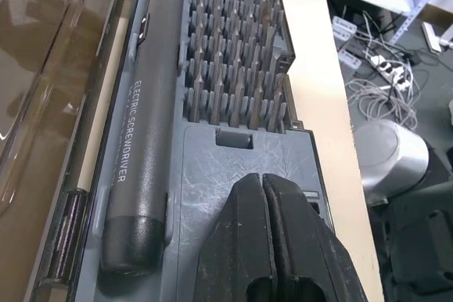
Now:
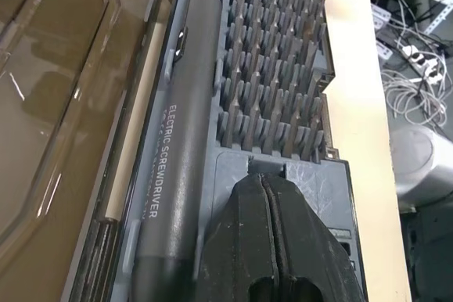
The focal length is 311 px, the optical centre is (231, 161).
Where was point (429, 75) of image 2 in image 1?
[398, 82]
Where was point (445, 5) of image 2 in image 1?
[406, 17]
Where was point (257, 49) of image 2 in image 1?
[219, 32]
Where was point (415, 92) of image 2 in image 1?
[385, 99]
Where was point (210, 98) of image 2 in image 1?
[176, 78]
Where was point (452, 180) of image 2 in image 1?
[419, 169]
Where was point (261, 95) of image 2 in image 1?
[225, 73]
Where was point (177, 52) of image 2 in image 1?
[140, 36]
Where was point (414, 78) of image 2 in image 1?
[383, 86]
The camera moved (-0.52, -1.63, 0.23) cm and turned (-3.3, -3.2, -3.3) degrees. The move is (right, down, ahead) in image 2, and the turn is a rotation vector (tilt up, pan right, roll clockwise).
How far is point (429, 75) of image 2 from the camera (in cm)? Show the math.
Match in image 1: (398, 82)
Lens distortion: small
Corrected for the turn = (398, 82) rotated by (3.3, 3.2, 3.3) degrees = (429, 70)
Shift in y = 70 - 75 = -5 px, too small to triangulate
Depth by eye: about 117.4 cm
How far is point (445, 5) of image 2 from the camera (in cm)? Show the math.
Match in image 1: (406, 17)
Lens distortion: too large to triangulate
Depth by eye: about 117.1 cm
